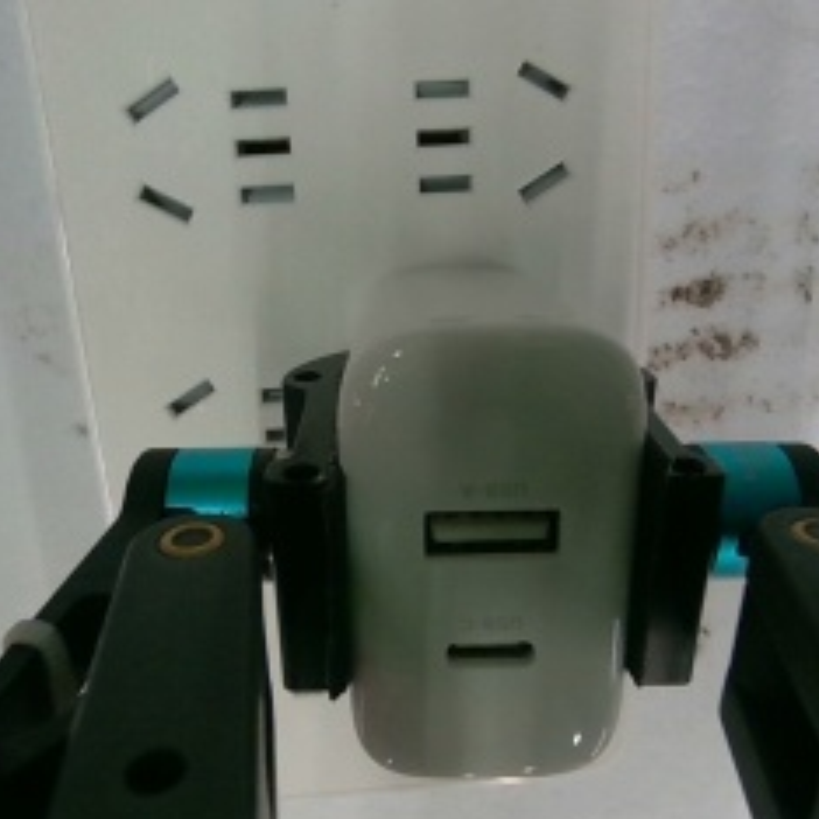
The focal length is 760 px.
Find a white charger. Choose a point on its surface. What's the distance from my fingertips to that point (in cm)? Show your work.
Where the fingertips would meet: pixel (447, 463), depth ≈ 11.2 cm
White charger: pixel (495, 397), depth ≈ 8.1 cm
Forward = object depth - fingertip depth = 8.1 - 11.2 = -3.1 cm
Right of the fingertips ≈ 0.3 cm
Down from the fingertips ≈ -0.9 cm
Straight-line distance = √(forward² + right² + down²) = √((-3.1)² + 0.3² + (-0.9)²) = 3.2 cm
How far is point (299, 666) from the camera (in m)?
0.09
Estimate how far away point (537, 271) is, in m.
0.11
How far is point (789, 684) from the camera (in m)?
0.07
